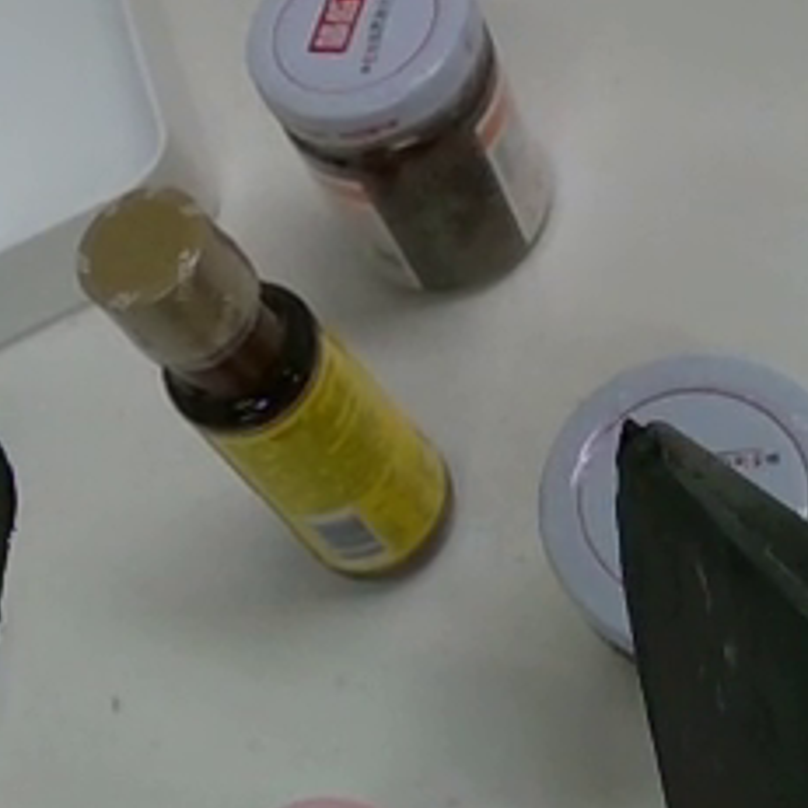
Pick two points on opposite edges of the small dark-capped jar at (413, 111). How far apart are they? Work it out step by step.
True span ≈ 5.5 cm
Endpoints: (307, 158), (502, 73)
Apparent span = √((502 - 307)² + (158 - 73)²) = 213 px
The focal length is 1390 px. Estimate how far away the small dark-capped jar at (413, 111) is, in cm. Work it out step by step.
Depth = focal length · true span / apparent span = 1390 · 5.5 / 213 = 35.9 cm
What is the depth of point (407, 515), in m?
0.35
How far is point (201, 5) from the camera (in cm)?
51.1
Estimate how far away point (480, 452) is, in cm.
38.6
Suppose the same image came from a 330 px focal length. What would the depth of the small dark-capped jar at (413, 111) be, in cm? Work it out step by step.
Depth = focal length · true span / apparent span = 330 · 5.5 / 213 = 8.5 cm
